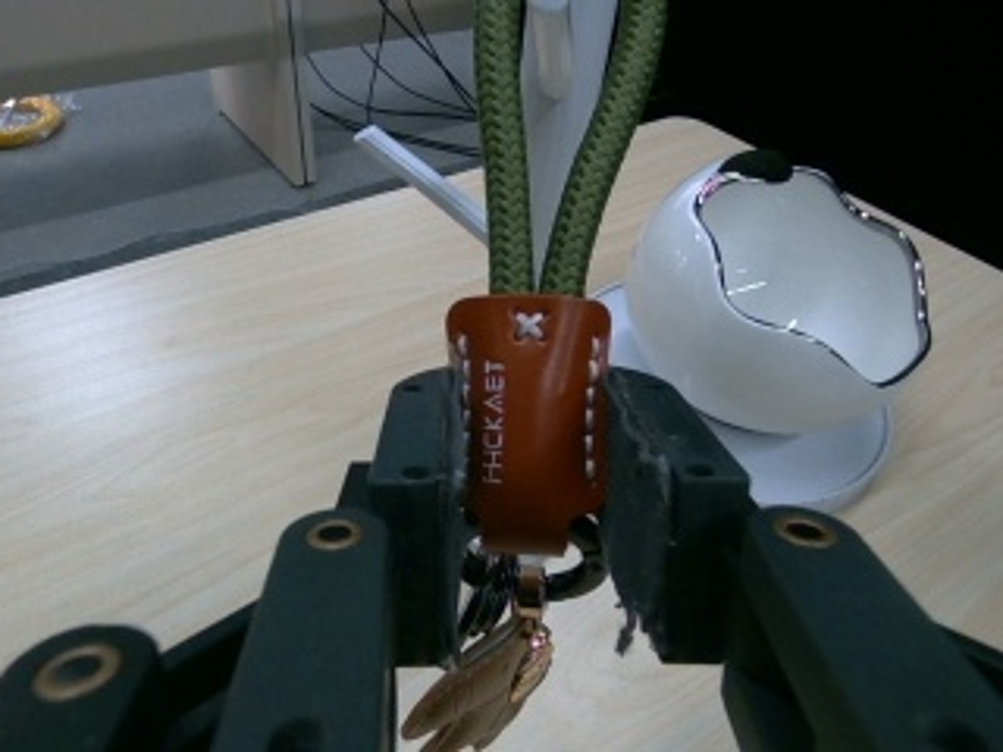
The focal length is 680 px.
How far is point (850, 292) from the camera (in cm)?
33.7
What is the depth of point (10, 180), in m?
1.684
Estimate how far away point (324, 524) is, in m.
0.068
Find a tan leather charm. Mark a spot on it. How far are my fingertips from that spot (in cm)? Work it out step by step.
Where the fingertips would meet: pixel (531, 421), depth ~ 11.4 cm
Tan leather charm: pixel (525, 336), depth ~ 8.7 cm
Ahead = object depth - fingertip depth = 8.7 - 11.4 = -2.7 cm
Right of the fingertips ~ -0.3 cm
Down from the fingertips ~ -1.2 cm
Straight-line distance = sqrt(ahead**2 + right**2 + down**2) = sqrt((-2.7)**2 + (-0.3)**2 + (-1.2)**2) = 3.0 cm
